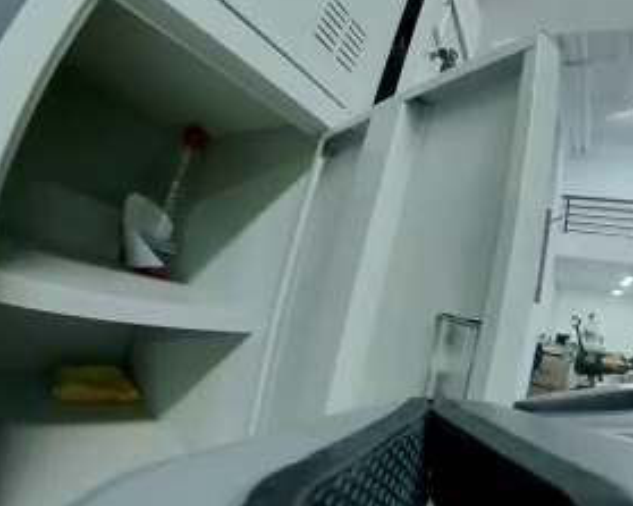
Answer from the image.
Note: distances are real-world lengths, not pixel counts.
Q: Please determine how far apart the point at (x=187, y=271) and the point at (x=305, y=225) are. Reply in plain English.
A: Roughly 9.7 in in a straight line.
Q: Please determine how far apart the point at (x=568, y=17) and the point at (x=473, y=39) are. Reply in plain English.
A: Roughly 46.8 in in a straight line.
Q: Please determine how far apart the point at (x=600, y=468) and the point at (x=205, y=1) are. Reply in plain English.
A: Roughly 13.2 in in a straight line.
